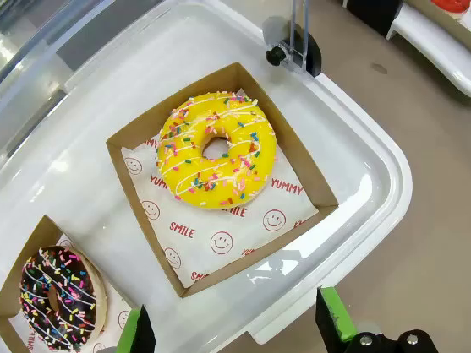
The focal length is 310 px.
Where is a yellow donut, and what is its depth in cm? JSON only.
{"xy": [224, 181], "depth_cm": 21.4}
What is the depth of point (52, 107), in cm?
28.2
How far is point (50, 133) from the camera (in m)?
0.288
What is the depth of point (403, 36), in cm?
22.5
